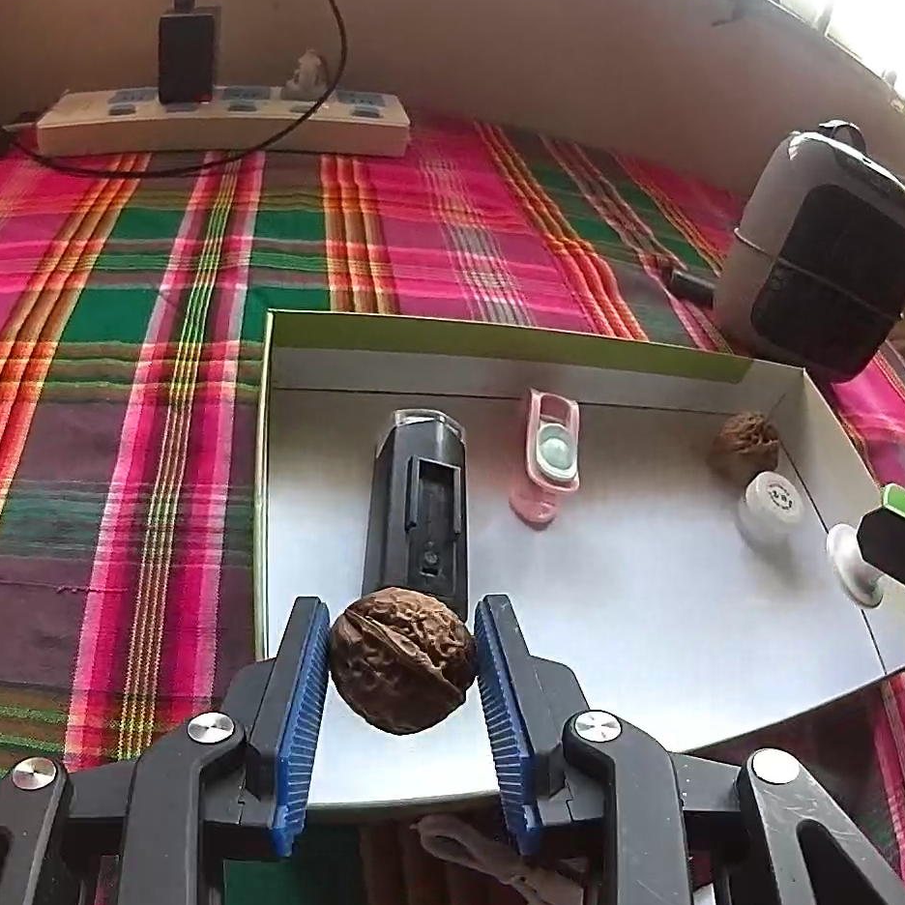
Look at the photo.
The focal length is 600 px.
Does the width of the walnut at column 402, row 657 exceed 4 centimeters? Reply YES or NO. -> NO.
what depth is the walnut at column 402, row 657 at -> The walnut at column 402, row 657 sits about 10.7 centimeters away.
